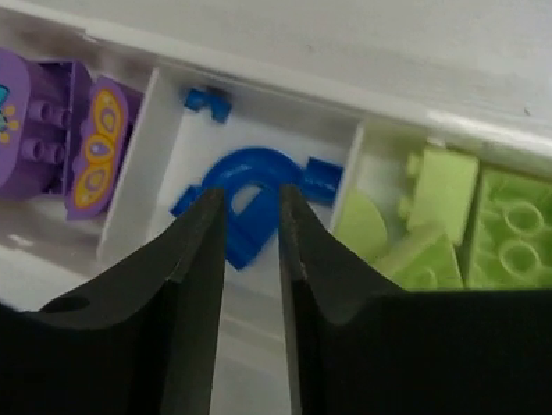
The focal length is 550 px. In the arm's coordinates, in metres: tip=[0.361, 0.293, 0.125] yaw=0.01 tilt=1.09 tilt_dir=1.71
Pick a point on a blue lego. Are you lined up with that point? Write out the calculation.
Blue lego: pixel (199, 98)
Going straight down, the gripper lands at: (315, 213)
Gap right in the picture ≈ -0.045 m
Gap up in the picture ≈ 0.049 m
Picture right, in the arm's axes = (cos(yaw), sin(yaw)) = (cos(0.01), sin(0.01)) = (1.000, 0.010)
Picture up, in the arm's axes = (-sin(yaw), cos(yaw)) = (-0.010, 1.000)
Move = gap right × picture right + gap up × picture up = -0.045 × (1.000, 0.010) + 0.049 × (-0.010, 1.000) = (-0.045, 0.049) m
Target = tip + move = (0.361, 0.293) + (-0.045, 0.049) = (0.316, 0.342) m
Length of the move = √((-0.045)² + 0.049²) = 0.067 m
Lined up (within 0.02 m)? 0.067 ≥ 0.02, so no
